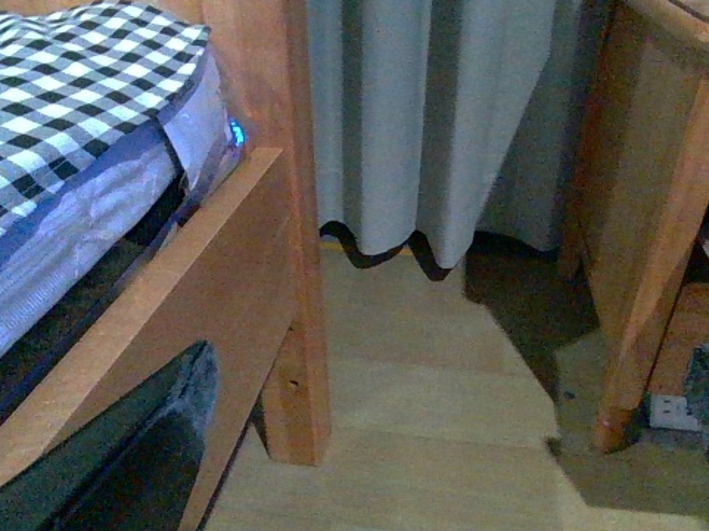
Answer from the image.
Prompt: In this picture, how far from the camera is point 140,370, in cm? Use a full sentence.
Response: Looking through the camera, point 140,370 is about 28.5cm away.

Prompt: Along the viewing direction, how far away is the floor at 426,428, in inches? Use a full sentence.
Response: The range from the camera to the floor at 426,428 is 28.8in.

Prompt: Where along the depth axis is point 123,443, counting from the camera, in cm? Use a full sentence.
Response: The camera sees point 123,443 at a depth of 7.8cm.

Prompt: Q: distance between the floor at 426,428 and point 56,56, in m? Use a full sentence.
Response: Point 56,56 lies at a distance from the floor at 426,428 of about 0.568m.

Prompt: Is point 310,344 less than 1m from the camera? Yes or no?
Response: yes

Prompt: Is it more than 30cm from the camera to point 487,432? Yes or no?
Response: yes

